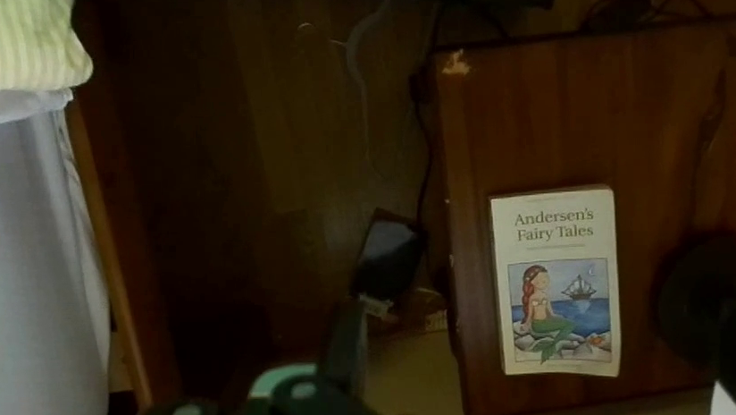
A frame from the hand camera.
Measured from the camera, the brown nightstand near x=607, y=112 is 68.0 centimeters away.
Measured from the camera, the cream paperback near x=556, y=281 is 68.0 centimeters away.
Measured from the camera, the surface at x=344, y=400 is 11.2 centimeters away.
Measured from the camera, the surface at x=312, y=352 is 127.7 centimeters away.
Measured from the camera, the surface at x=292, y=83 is 119.9 centimeters away.
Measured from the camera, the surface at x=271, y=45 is 118.9 centimeters away.
